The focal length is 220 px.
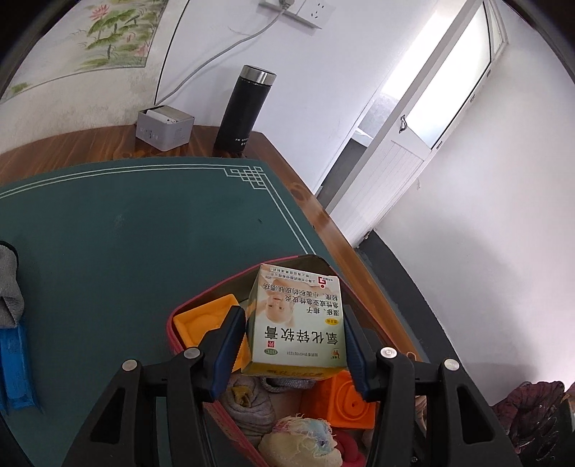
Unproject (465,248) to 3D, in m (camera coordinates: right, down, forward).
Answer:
(1.115, -0.027, 1.088)

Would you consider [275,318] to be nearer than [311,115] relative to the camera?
Yes

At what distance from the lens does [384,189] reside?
1087 millimetres

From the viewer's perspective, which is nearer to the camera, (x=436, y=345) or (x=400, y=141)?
(x=400, y=141)

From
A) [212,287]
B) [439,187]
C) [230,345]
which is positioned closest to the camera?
[230,345]

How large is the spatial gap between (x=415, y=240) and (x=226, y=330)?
1.567 meters

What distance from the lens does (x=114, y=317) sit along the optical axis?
0.153 meters

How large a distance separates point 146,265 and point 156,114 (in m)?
0.312

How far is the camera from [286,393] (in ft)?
0.543

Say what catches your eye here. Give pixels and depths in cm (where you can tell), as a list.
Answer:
- green-and-white ointment box [298,323]: 9.7 cm
- green mat [126,252]: 19.7 cm
- grey sock [9,287]
- blue packet [14,370]
- black flask [248,108]: 35.5 cm
- grey box [164,128]: 30.1 cm

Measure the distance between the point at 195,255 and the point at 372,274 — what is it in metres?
1.599

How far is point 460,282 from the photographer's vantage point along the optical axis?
44.90 inches

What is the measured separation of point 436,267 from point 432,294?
198 millimetres

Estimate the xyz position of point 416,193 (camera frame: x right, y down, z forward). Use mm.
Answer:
(854, -406, 1298)

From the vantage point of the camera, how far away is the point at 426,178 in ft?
3.995

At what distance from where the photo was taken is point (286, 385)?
6.02 inches

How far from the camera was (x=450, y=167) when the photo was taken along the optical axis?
3.495 ft

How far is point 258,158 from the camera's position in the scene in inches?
17.85
